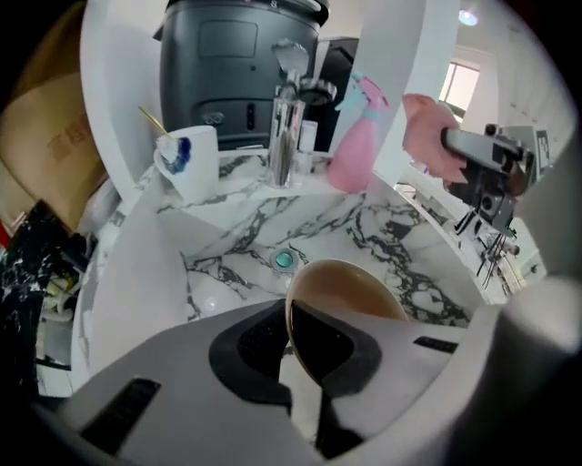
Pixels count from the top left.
Query: Guess how far the point at column 165, row 289 is from the lens.
A. 30.9 centimeters B. 14.4 centimeters C. 66.5 centimeters D. 6.7 centimeters
Result: B. 14.4 centimeters
Query: Which is the closer of the two, the point at column 201, row 204 or the point at column 174, row 163?
A. the point at column 201, row 204 B. the point at column 174, row 163
Result: B. the point at column 174, row 163
Query: Which is closer: the point at column 237, row 247, the point at column 231, row 219?
A. the point at column 231, row 219 B. the point at column 237, row 247
Result: A. the point at column 231, row 219
Query: How much distance separates the camera from the point at column 290, row 179?
A. 10.7 centimeters B. 22.5 centimeters
Result: B. 22.5 centimeters
Query: How far is the point at column 180, row 131 from me, looking through this camera?
A. 5.8 centimeters B. 13.6 centimeters C. 8.8 centimeters D. 20.8 centimeters
Result: B. 13.6 centimeters
Query: The point at column 237, row 247 and the point at column 231, row 219: distance?
A. 7.3 centimeters B. 33.5 centimeters C. 71.6 centimeters D. 15.7 centimeters
Result: A. 7.3 centimeters
Query: Distance from the point at column 290, row 179 to the point at column 165, row 289?
A. 25.4 centimeters B. 67.4 centimeters C. 41.4 centimeters D. 15.6 centimeters
Result: A. 25.4 centimeters
